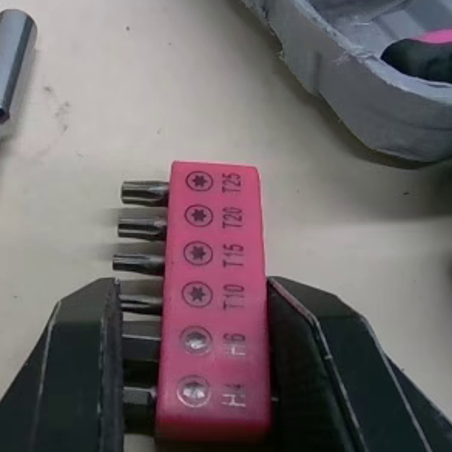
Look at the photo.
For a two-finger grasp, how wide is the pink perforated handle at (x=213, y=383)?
0.015 m
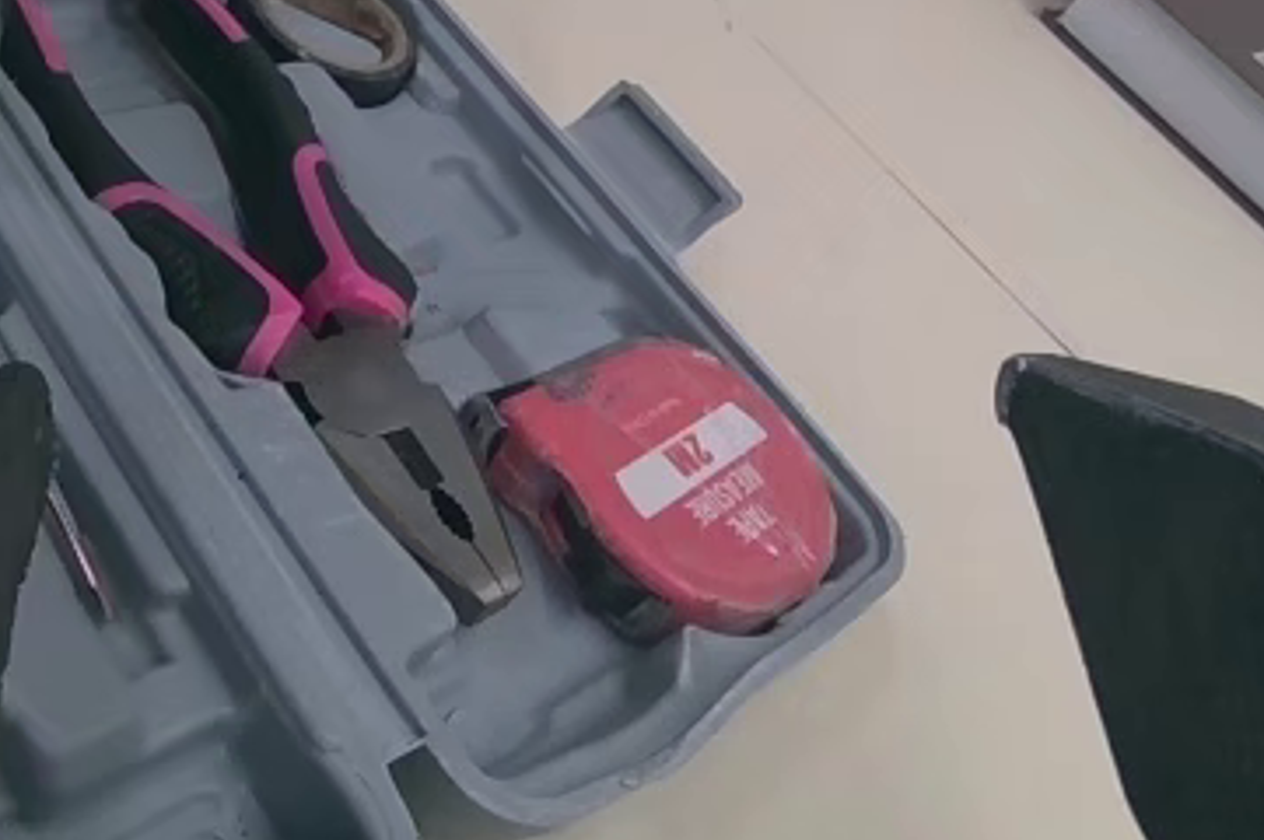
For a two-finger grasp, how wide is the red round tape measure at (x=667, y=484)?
0.057 m
